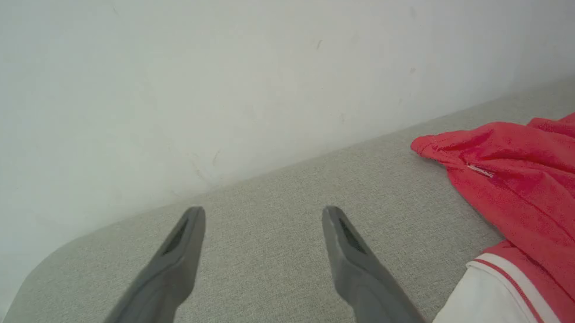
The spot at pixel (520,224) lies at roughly 22.9 centimetres from the camera.
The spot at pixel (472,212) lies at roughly 27.3 centimetres from the camera.
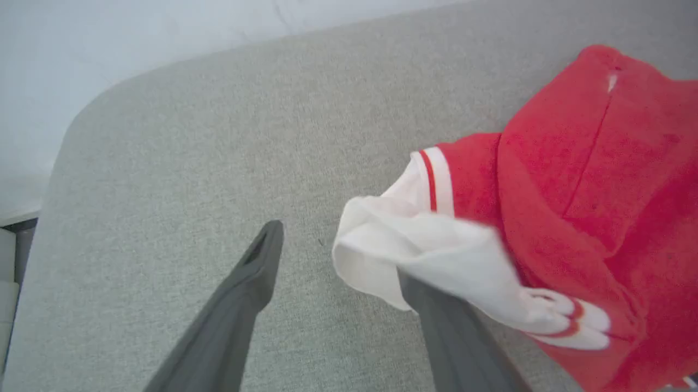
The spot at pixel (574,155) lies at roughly 15.1 centimetres from the camera.
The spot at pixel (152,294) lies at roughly 17.1 centimetres from the camera.
